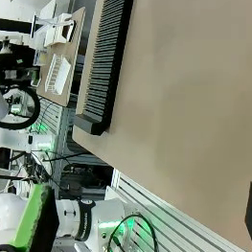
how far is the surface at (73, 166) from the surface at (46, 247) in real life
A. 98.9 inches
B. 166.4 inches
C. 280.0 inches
A.
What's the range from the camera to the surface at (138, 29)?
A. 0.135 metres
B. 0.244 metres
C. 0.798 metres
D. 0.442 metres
C.
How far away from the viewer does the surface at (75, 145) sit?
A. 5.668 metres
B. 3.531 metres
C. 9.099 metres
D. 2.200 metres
D.
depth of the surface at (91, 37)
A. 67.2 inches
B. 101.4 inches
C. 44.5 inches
C.
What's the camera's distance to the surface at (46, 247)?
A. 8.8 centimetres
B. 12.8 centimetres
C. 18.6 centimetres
B.
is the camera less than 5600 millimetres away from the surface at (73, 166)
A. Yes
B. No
A.
